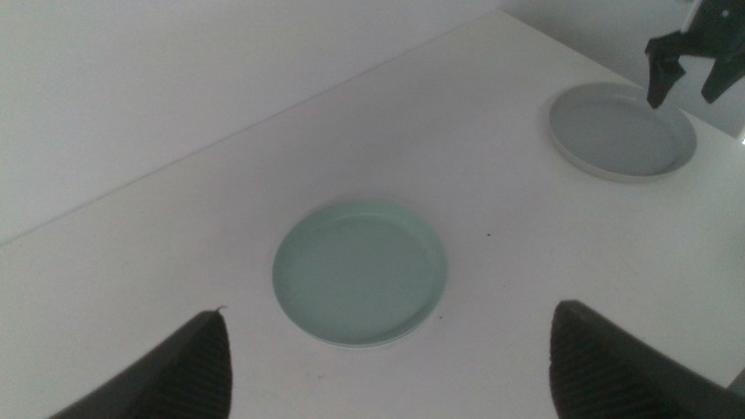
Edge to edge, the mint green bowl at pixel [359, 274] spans 0.185 m.
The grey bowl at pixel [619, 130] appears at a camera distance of 0.695 m.
